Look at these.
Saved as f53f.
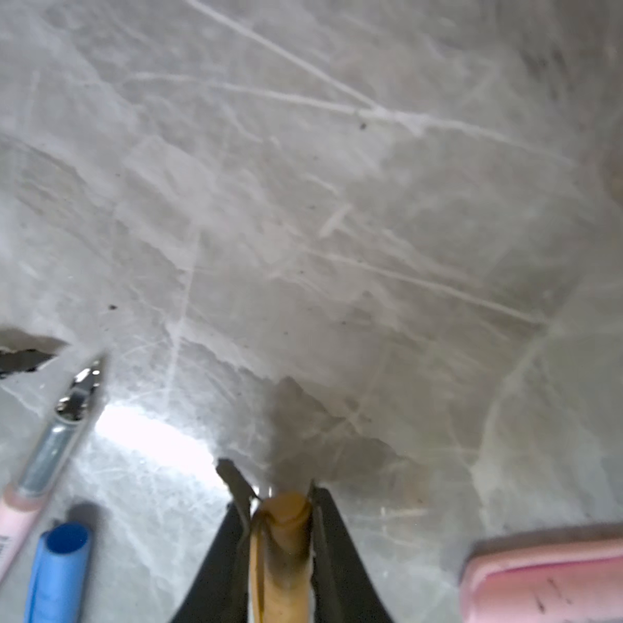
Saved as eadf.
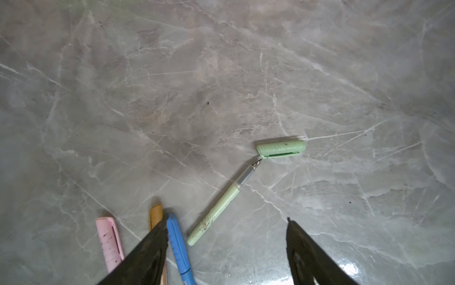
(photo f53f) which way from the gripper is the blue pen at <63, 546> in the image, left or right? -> Left
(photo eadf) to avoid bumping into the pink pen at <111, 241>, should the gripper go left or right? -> Right
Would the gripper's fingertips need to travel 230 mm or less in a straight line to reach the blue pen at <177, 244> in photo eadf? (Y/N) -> Y
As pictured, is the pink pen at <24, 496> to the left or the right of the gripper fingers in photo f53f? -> Left
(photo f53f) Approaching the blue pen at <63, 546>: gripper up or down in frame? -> Down
